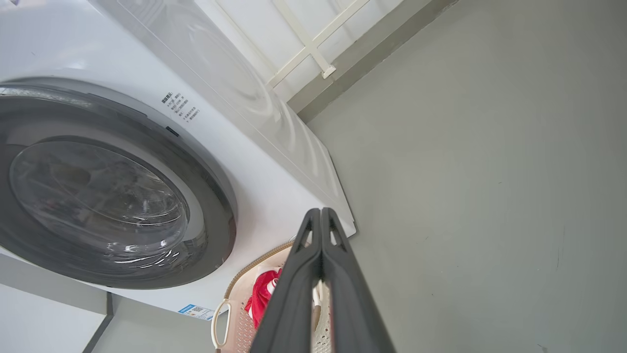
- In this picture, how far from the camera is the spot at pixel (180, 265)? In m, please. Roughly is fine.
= 0.55
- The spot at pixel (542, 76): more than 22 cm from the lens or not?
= yes
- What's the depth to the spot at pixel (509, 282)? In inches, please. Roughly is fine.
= 15
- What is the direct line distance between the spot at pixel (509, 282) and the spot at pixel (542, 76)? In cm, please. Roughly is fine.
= 51
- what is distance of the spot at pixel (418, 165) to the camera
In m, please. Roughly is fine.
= 0.64
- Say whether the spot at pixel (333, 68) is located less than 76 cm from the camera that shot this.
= no
